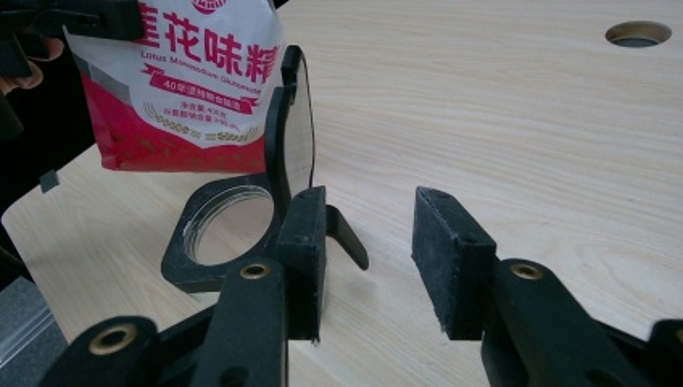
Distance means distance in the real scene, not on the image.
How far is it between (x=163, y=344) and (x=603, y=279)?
234 millimetres

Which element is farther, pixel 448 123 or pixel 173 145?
pixel 448 123

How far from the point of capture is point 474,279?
7.4cm

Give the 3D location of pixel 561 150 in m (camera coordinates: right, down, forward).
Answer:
(0.171, -0.033, 0.270)

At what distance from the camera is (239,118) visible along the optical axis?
234 millimetres

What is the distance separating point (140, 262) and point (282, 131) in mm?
271

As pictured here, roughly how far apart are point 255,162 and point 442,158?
6.09 inches

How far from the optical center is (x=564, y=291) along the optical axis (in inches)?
2.50

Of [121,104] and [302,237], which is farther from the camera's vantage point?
[121,104]

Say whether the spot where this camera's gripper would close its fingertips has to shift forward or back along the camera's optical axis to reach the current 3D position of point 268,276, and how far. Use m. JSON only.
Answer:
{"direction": "back", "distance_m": 0.044}

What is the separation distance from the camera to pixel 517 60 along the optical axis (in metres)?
0.356

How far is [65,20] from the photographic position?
0.193 metres

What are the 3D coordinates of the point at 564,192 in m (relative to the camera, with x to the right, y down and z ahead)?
(0.159, 0.000, 0.247)

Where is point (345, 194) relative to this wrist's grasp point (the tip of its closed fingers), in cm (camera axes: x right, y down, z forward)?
(-0.5, -0.6, 19.0)

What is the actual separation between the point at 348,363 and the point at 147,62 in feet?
0.739

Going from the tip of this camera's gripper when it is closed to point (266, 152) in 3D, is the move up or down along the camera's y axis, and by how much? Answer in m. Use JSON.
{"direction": "up", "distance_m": 0.020}

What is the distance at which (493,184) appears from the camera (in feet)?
0.875

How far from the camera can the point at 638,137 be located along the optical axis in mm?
259

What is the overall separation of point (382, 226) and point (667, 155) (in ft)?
0.672

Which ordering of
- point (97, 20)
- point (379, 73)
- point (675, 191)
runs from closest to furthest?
1. point (97, 20)
2. point (675, 191)
3. point (379, 73)

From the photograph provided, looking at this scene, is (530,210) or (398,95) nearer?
(530,210)

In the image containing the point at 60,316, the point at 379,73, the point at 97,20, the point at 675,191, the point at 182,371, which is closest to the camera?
the point at 182,371

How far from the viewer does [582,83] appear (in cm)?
31.2

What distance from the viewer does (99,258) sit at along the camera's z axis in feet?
1.101

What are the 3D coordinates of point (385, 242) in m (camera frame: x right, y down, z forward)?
(0.033, 0.037, 0.260)

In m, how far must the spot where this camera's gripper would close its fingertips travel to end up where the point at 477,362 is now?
0.137

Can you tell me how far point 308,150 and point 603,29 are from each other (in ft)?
1.204
